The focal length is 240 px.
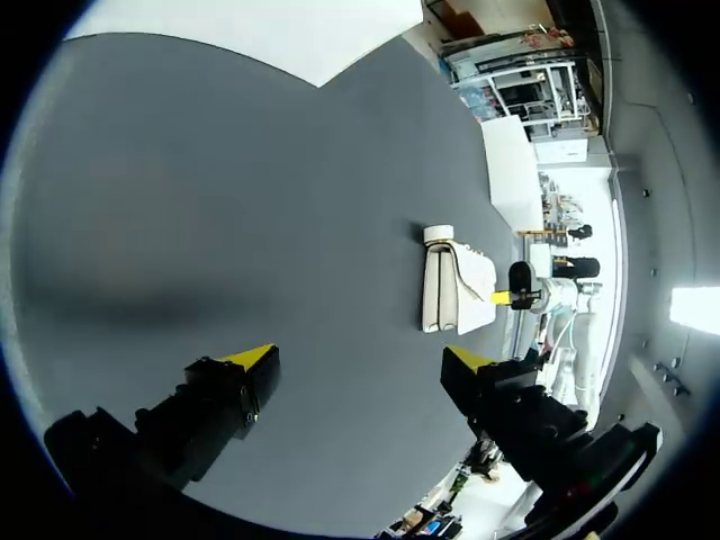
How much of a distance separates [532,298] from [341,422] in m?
0.453

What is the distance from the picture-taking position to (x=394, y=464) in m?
0.345

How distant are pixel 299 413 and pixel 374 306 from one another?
15.4 centimetres

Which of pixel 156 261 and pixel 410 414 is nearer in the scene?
pixel 156 261

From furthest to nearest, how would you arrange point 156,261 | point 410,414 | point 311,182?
point 410,414 > point 311,182 > point 156,261

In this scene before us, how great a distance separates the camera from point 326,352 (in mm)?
240

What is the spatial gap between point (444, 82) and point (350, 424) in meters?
0.768

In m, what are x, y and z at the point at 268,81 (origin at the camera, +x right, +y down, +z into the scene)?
(-0.093, -0.191, 0.175)

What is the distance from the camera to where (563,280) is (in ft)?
1.603

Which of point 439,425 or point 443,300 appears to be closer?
point 443,300

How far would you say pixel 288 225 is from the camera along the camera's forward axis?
0.208 metres

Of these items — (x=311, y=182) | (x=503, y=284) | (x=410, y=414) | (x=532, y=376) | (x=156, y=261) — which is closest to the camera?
(x=532, y=376)

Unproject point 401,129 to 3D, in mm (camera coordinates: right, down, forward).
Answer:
(64, -213, 320)

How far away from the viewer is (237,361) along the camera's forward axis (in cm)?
8.3

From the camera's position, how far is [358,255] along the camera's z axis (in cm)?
26.6

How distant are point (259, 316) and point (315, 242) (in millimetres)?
88

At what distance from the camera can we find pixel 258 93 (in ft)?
0.559

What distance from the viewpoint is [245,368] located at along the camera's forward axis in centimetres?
7.9

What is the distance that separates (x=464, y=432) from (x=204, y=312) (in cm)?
84.2

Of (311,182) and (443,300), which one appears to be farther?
(443,300)

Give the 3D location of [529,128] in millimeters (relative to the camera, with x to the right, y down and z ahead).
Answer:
(2902, -2383, 2771)

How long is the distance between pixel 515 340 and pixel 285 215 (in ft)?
4.403

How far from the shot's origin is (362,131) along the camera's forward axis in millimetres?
266
